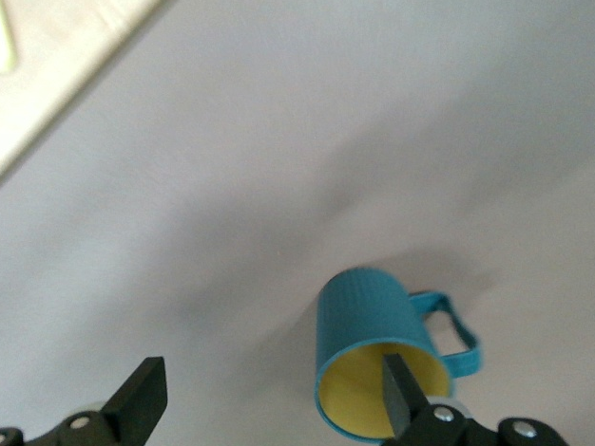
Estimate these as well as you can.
### What distance separates the spot at pixel (42, 30) from the camera in m? A rough figure will do.
0.23 m.

### What distance separates the spot at pixel (128, 247) from the camera in m? A rough figure will do.
0.29 m.

### What distance separates the spot at pixel (94, 252) from the camera in m? A rough figure will do.
0.30 m.

